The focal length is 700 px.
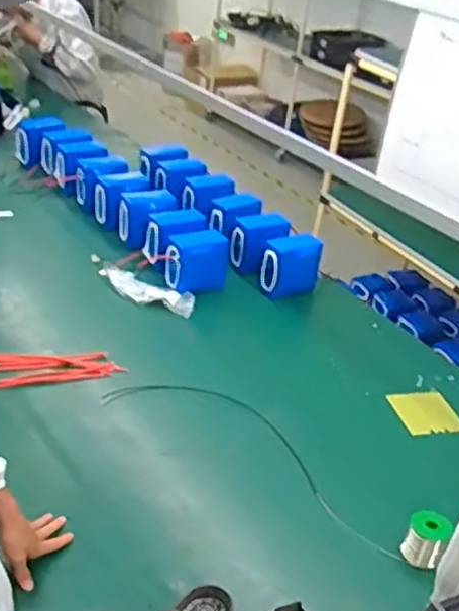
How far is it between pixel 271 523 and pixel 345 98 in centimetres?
196.1

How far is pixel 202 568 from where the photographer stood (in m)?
1.000

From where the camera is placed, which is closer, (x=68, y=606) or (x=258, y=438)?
(x=68, y=606)

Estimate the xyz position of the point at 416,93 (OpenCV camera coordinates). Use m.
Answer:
(0.223, -0.243, 0.906)

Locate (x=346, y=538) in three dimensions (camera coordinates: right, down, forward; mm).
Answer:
(206, 409, 1170)

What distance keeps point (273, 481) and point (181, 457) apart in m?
0.186

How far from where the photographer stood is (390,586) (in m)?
1.053

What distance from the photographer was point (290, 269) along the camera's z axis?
1810 millimetres

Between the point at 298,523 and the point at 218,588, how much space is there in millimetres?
277

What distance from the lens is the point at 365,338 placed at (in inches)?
67.50

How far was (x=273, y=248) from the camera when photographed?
5.850 feet

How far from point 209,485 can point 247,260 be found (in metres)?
0.774

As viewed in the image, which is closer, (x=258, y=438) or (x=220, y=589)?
(x=220, y=589)

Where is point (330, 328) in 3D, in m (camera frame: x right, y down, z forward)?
(0.249, 0.064, 1.750)

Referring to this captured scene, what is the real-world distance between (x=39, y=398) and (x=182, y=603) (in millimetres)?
591

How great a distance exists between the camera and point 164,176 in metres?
2.133

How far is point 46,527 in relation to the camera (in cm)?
104.1

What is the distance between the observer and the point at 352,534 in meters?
1.182

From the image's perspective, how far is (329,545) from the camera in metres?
1.151

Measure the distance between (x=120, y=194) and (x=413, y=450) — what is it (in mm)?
1100
